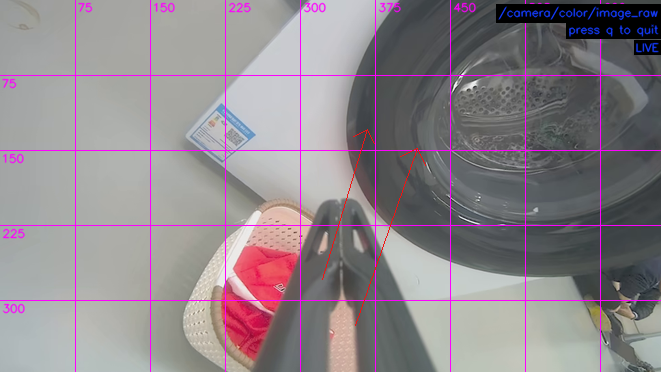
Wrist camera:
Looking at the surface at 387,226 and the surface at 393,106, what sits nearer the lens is the surface at 393,106.
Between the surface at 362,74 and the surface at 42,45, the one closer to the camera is the surface at 362,74.
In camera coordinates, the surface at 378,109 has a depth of 40 cm.
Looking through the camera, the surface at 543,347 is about 140 cm away.
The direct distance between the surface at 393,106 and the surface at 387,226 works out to 26 cm.
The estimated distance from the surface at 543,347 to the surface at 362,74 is 159 cm.
